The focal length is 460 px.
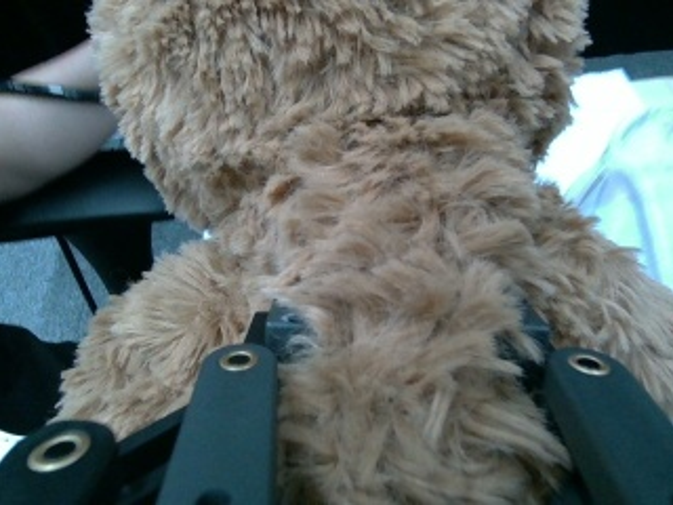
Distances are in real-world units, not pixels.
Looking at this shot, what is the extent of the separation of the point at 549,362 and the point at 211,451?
53 mm

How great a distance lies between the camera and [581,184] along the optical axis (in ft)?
1.49

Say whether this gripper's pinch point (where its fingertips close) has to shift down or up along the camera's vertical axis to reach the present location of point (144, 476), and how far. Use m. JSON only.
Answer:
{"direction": "down", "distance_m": 0.026}

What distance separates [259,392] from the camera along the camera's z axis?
0.07 m

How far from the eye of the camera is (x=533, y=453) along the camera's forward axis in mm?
66

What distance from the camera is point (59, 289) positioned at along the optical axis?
3.945 ft

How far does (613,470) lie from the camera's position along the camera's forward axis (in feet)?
0.17

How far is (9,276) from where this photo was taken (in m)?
1.23

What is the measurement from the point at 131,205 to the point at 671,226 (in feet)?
1.64

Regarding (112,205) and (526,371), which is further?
(112,205)

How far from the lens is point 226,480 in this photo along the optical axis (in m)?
0.05

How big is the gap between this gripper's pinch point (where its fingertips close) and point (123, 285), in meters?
0.52

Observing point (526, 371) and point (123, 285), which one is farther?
point (123, 285)

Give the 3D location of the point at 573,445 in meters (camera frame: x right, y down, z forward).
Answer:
(0.032, 0.026, 0.062)

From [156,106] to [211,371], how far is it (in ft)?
0.23

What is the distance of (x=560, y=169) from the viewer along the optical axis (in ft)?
1.54

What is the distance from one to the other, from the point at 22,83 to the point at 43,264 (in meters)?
1.02

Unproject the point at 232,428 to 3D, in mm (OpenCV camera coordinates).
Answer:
(-13, 22, 58)

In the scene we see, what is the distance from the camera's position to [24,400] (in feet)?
1.22

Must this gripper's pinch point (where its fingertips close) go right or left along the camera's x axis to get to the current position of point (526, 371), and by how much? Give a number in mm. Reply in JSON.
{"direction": "right", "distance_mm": 22}

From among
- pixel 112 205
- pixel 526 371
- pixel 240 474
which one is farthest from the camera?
pixel 112 205

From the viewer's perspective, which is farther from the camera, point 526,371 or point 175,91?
point 175,91

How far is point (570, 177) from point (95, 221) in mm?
465

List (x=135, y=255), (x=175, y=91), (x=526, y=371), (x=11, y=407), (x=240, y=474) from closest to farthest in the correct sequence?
(x=240, y=474)
(x=526, y=371)
(x=175, y=91)
(x=11, y=407)
(x=135, y=255)

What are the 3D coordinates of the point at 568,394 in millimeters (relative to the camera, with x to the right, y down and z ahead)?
(34, 20, 65)

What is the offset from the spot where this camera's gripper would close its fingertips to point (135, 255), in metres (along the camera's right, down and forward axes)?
(-0.241, -0.003, 0.415)

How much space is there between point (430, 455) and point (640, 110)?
1.899 feet
